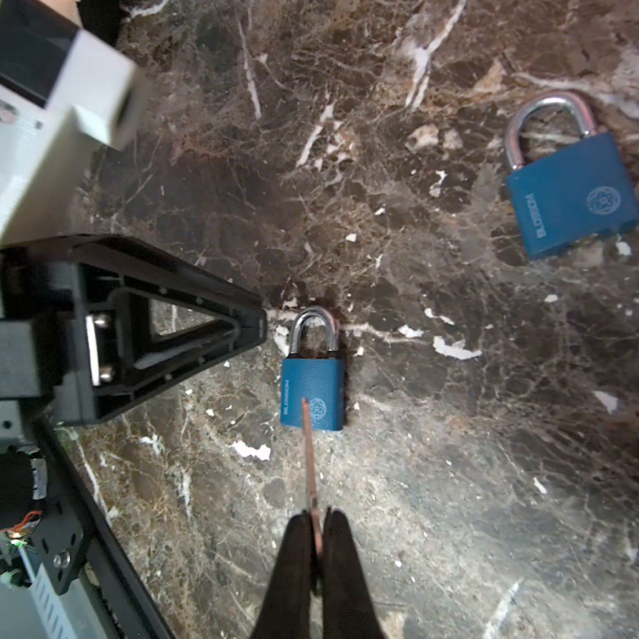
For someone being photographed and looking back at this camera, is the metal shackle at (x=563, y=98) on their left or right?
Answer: left
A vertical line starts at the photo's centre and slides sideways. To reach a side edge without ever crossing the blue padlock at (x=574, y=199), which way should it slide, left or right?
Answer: left
